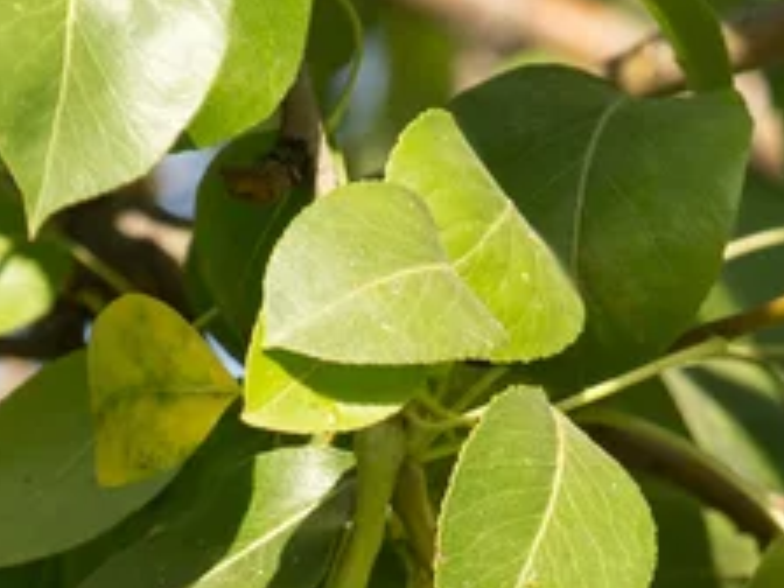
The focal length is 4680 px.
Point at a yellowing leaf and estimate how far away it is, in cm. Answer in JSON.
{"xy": [152, 390], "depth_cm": 74.8}
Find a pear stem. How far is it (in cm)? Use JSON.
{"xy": [362, 530], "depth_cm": 74.1}
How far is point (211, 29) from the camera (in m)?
0.717
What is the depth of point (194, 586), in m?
0.734
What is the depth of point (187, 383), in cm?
74.7
